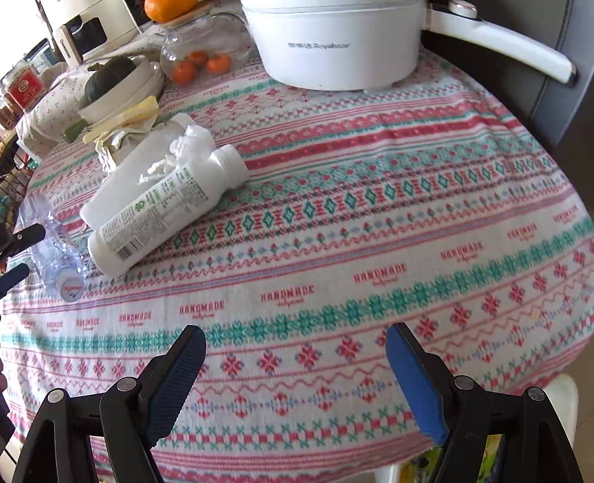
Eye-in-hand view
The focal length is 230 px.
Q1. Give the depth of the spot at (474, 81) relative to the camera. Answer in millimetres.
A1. I'd say 224 millimetres.

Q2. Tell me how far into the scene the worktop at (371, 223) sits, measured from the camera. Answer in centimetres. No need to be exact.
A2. About 19 centimetres.

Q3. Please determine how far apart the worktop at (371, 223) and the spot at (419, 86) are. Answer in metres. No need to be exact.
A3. They're about 0.23 metres apart.

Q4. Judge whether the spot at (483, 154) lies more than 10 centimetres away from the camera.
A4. Yep

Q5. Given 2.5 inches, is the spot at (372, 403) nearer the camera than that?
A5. Nope

